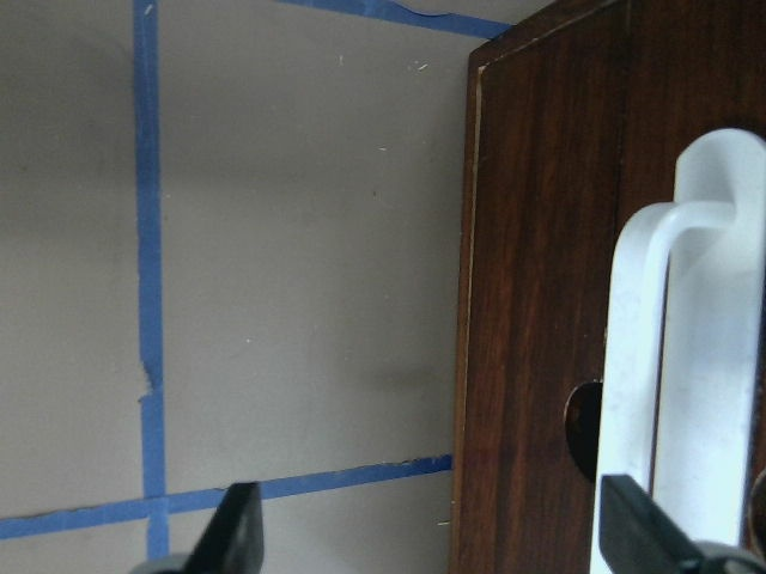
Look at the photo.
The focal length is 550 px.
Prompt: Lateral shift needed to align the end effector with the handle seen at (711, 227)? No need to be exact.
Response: 0.08 m right

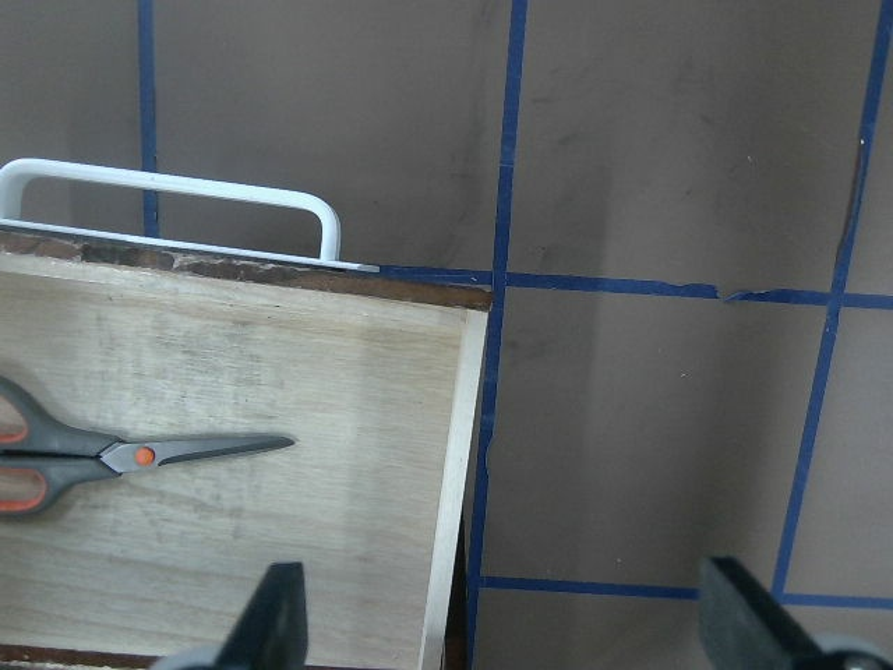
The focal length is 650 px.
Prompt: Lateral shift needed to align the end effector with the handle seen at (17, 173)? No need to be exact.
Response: 0.21 m left

